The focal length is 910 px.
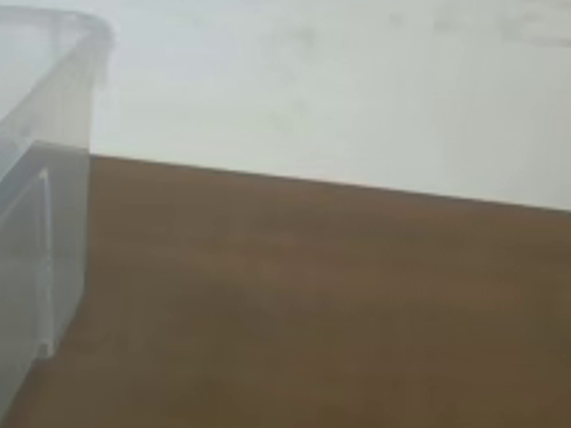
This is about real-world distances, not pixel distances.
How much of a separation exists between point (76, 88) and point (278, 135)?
0.809ft

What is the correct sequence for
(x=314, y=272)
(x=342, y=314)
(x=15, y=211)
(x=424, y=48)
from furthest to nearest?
(x=424, y=48)
(x=314, y=272)
(x=342, y=314)
(x=15, y=211)

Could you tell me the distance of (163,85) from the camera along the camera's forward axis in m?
0.63

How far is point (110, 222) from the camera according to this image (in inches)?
21.92

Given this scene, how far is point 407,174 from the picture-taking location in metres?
0.62

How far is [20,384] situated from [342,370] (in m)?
0.14

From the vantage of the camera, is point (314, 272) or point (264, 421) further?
point (314, 272)

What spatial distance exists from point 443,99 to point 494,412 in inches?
10.04

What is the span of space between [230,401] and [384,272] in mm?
152

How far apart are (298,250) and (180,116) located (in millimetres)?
155

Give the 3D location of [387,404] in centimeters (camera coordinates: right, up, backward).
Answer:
(4.7, -8.7, -40.7)

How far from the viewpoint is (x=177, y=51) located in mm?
618

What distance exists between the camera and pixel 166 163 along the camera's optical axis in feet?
2.11

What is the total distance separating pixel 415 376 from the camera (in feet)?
1.41

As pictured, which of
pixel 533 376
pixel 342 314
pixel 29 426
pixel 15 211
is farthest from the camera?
pixel 342 314

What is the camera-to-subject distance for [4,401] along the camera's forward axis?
1.227ft

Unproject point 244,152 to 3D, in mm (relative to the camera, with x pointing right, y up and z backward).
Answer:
(-27, 42, -640)

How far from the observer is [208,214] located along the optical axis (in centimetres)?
57.7

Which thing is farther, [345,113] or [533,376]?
[345,113]

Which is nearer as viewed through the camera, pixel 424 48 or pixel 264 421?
pixel 264 421

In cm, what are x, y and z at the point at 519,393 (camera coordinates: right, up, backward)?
(11.1, -8.5, -42.1)

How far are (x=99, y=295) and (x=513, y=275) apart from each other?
23.6 cm

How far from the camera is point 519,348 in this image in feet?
1.49
